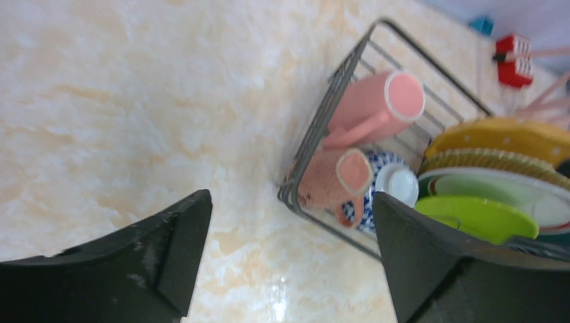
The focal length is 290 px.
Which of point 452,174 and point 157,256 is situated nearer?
point 157,256

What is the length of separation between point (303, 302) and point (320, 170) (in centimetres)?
18.3

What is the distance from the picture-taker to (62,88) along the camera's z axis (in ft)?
0.961

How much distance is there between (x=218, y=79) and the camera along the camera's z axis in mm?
361

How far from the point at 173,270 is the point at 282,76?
33.6cm

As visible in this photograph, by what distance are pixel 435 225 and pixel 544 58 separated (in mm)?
822

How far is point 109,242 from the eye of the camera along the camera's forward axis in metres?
0.081

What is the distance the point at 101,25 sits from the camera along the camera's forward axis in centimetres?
31.5

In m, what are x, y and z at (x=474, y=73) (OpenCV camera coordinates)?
(0.368, -0.175, 0.574)

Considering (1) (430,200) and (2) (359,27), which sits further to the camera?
(2) (359,27)

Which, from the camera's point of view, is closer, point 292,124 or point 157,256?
point 157,256

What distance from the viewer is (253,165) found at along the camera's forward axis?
1.193ft

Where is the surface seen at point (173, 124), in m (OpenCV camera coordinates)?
(-0.134, -0.042, 0.332)

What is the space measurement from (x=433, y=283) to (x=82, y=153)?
330mm

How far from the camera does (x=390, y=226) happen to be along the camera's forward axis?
121mm

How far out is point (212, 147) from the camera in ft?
1.138

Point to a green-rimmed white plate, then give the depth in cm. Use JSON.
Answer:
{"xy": [484, 189], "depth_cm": 34.6}

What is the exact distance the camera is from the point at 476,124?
14.17 inches
